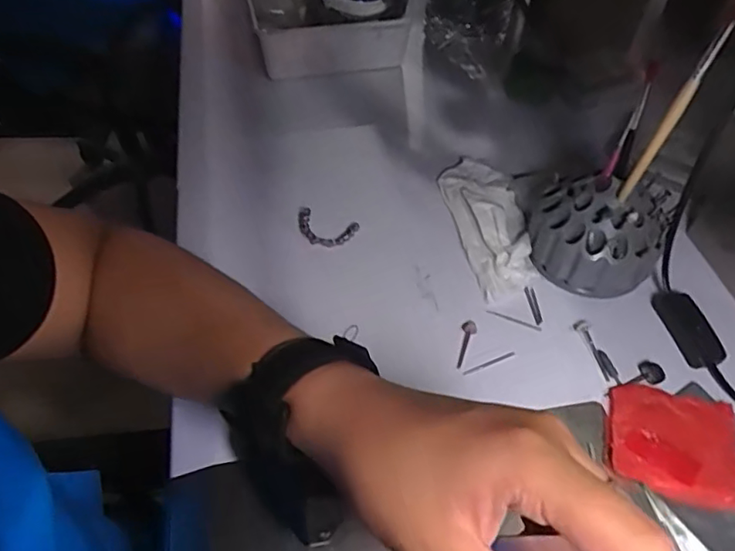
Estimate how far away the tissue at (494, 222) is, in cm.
50.8
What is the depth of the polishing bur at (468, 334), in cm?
43.6
